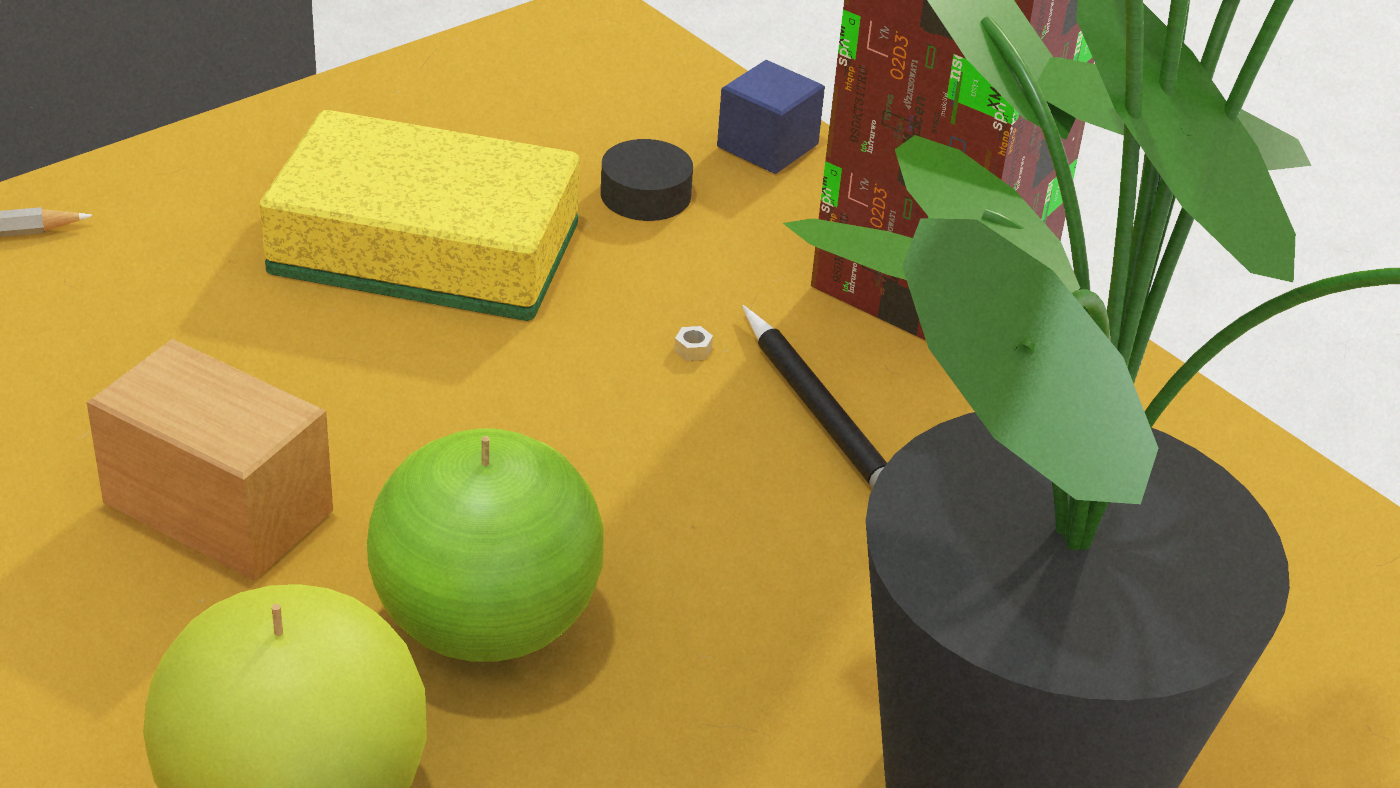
Give me the range from the camera to the nut at 693,343.
[A] 0.440 metres
[B] 0.820 metres
[B] 0.820 metres
Say the depth of the cap at 646,179.
[A] 0.475 metres
[B] 0.877 metres
[B] 0.877 metres
Depth-wise, the block at 212,457 or the sponge at 422,214: which comes first?
[A] the sponge
[B] the block
[B] the block
which of point 1286,4 and point 824,34 does the camera see from farther away
[A] point 824,34
[B] point 1286,4
[A] point 824,34
Depth to point 894,673, please.
[A] 0.936 metres
[B] 0.592 metres
[B] 0.592 metres
Check: point 378,242 nearer than 2 metres to camera?
[A] No
[B] Yes
[B] Yes
What depth would a depth sensor at the camera report for point 828,335?
[A] 0.390 metres
[B] 1.209 metres
[C] 0.568 metres
[D] 0.829 metres
[D] 0.829 metres
Based on this photo, what's the distance between the block at 212,457 and the nut at 693,343?
[A] 0.116 metres
[B] 0.211 metres
[B] 0.211 metres
